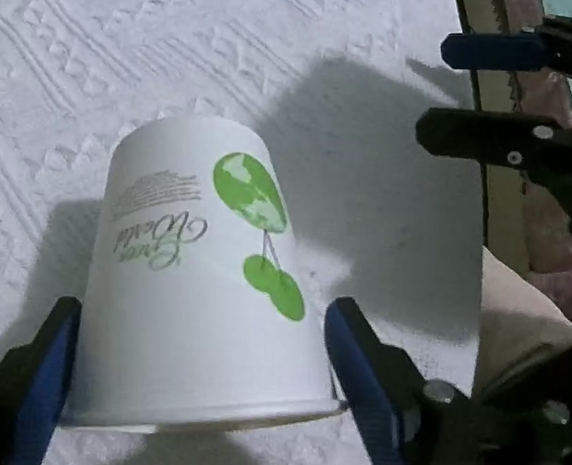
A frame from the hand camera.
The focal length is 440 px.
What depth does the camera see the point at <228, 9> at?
0.204 m

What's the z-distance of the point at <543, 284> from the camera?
0.589 m

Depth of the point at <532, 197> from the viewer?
0.646 m

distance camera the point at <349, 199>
0.175 m

